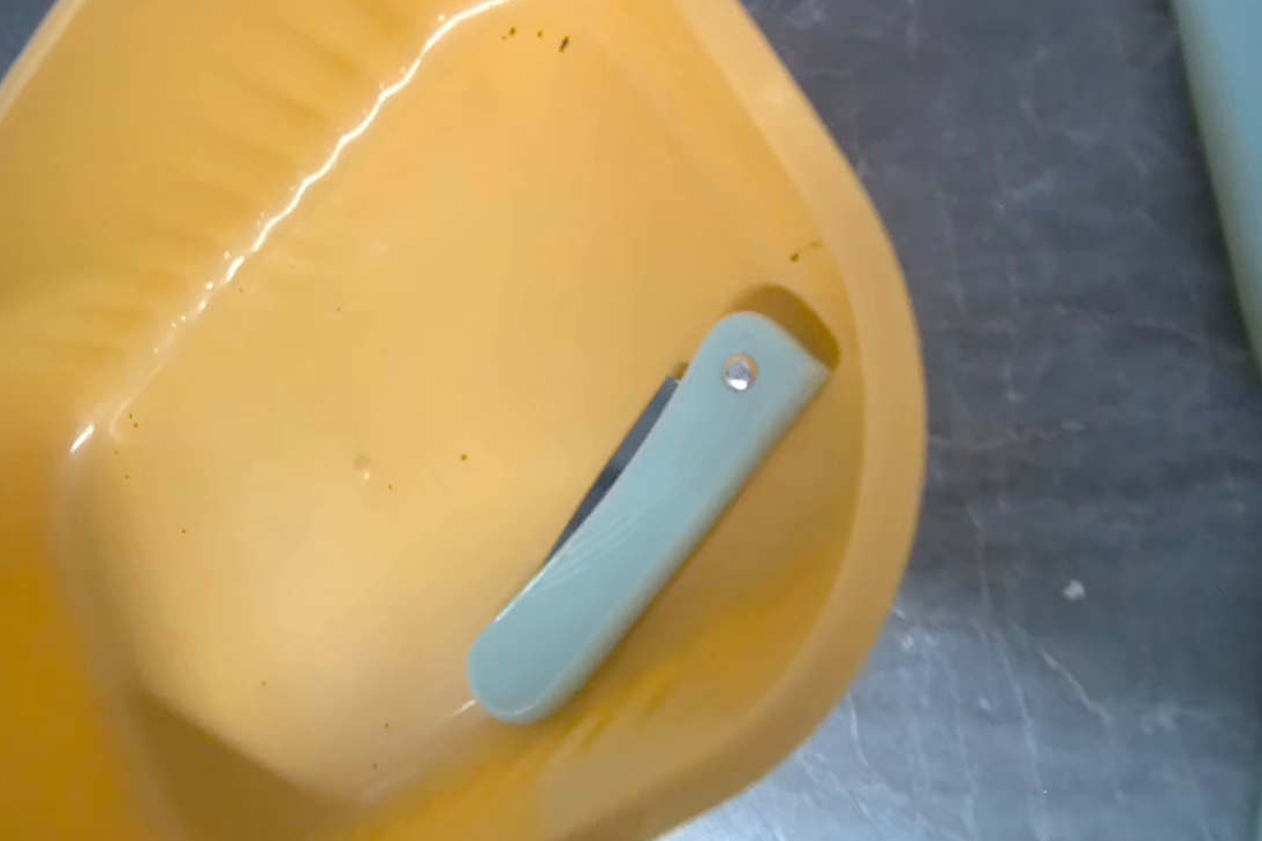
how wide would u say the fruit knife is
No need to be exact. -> Around 2 centimeters
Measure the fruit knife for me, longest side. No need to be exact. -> Around 10 centimeters
